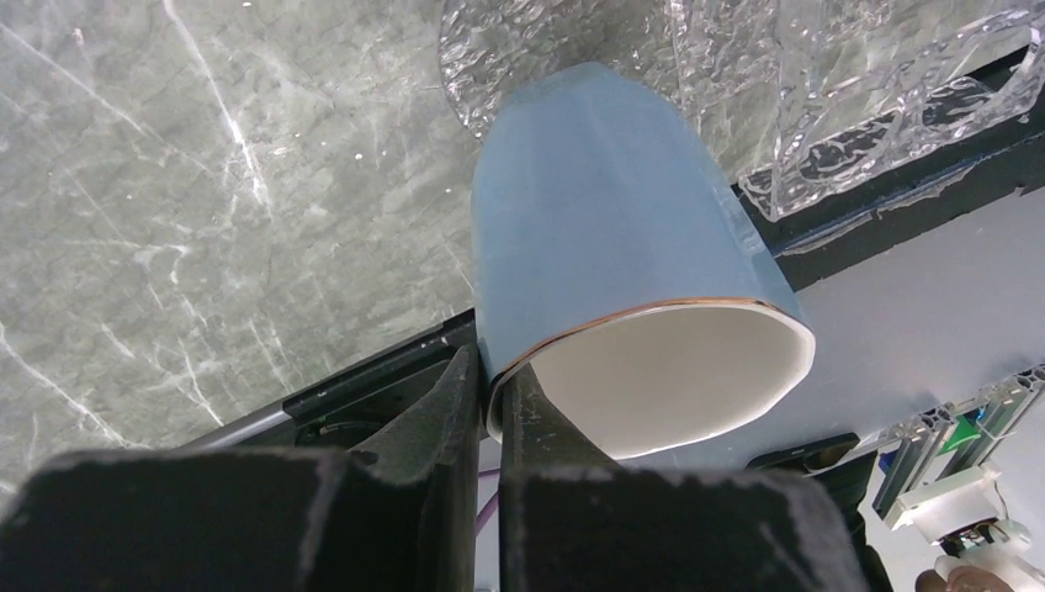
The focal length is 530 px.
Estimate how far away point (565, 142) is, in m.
0.140
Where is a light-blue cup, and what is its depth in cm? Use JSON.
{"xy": [636, 296], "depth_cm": 10.6}
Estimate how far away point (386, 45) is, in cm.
20.4
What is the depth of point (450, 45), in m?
0.209
